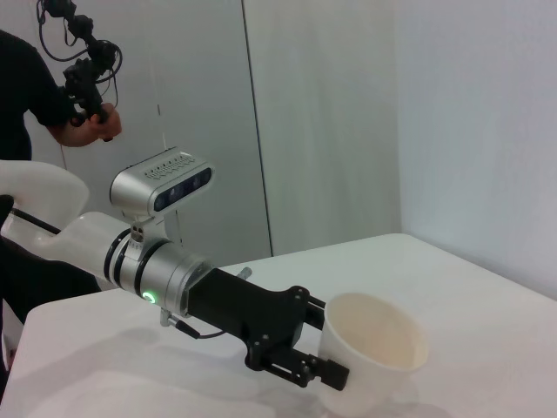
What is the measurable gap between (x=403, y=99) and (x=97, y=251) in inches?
23.49

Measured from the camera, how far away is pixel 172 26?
5.935ft

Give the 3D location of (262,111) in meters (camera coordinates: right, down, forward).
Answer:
(-0.078, -0.352, 1.866)

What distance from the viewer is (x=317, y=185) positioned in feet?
5.010

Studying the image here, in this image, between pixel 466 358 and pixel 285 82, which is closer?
pixel 466 358

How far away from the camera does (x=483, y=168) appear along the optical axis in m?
0.735

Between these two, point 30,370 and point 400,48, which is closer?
point 30,370

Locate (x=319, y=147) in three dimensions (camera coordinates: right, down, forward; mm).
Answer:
(98, -174, 1456)

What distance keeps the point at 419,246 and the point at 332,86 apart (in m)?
0.598

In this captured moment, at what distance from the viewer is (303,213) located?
1.683m

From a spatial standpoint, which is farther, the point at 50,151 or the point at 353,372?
the point at 50,151

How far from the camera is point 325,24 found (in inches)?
51.01

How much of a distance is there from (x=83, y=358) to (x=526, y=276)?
550mm

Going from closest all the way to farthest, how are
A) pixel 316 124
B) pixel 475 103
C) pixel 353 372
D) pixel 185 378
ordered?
pixel 353 372 < pixel 185 378 < pixel 475 103 < pixel 316 124

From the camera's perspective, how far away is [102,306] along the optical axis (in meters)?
0.708

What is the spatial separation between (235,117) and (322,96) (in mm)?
641

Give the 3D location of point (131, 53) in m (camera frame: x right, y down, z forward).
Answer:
(-0.517, -0.531, 1.799)

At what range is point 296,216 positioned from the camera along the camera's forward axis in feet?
5.722

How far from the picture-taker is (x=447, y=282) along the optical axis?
716 millimetres

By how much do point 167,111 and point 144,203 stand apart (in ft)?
5.012

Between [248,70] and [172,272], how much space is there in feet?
5.192

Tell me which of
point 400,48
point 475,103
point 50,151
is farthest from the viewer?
point 50,151

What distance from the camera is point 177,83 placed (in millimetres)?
1863
